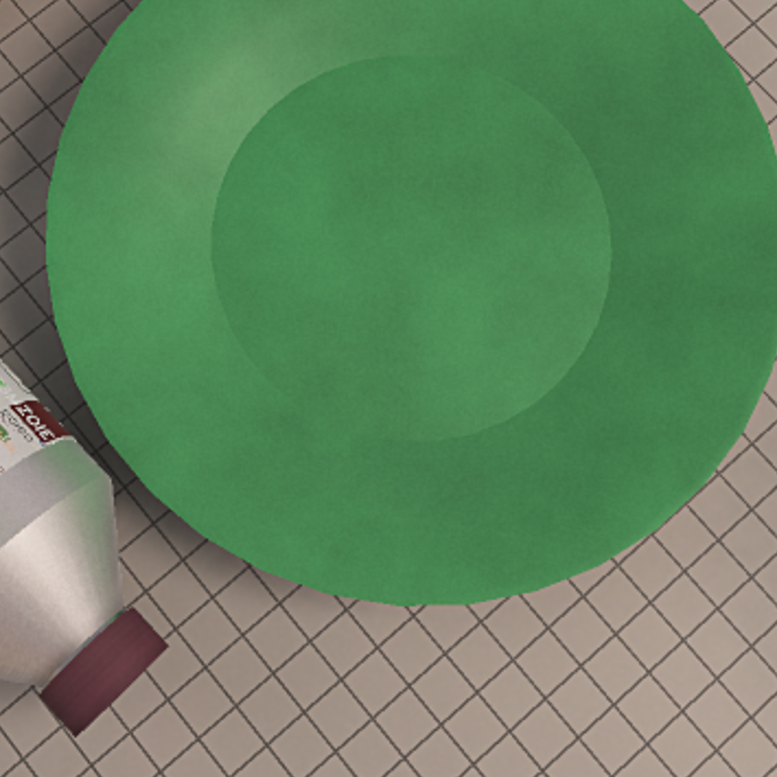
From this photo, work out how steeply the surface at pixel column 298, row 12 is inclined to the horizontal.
27 deg
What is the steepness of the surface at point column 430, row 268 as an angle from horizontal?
0 deg
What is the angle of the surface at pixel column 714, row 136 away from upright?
63 deg
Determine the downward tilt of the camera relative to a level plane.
81 deg
